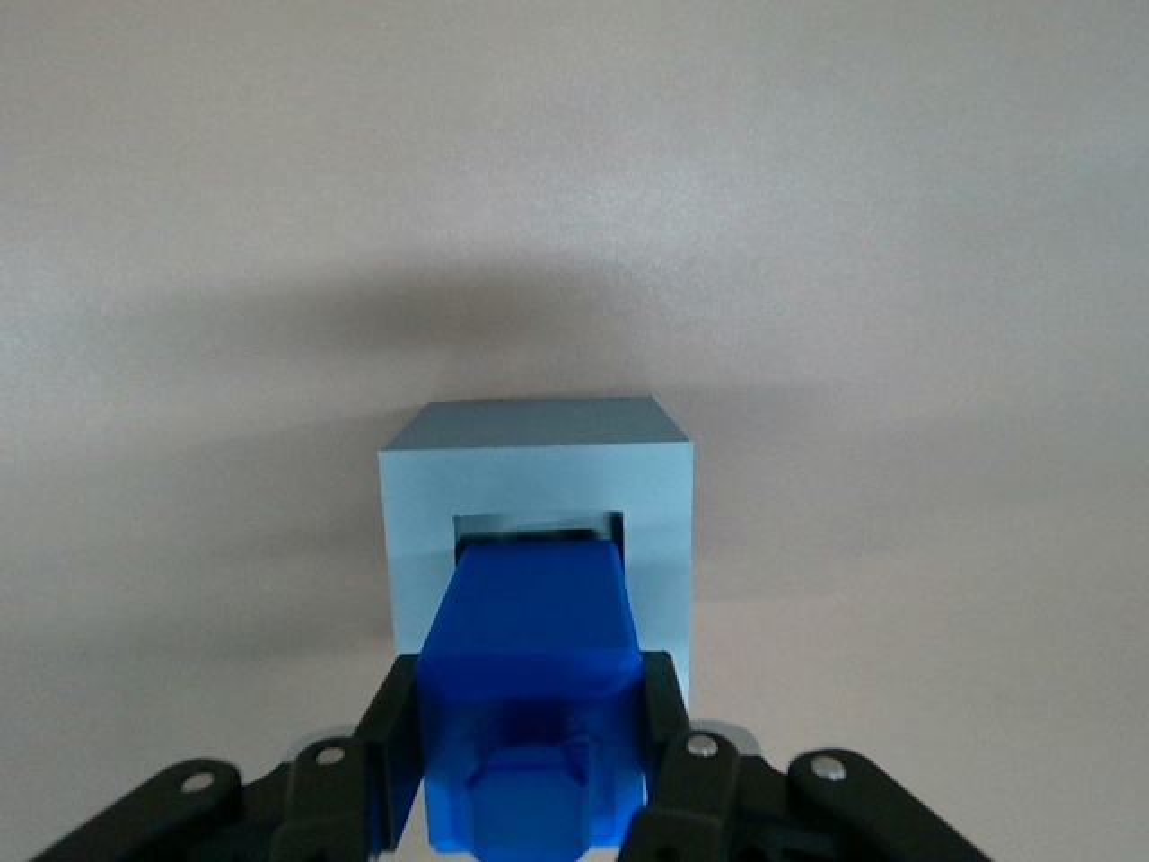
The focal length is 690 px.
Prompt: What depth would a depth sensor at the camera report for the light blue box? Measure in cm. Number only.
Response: 20.0

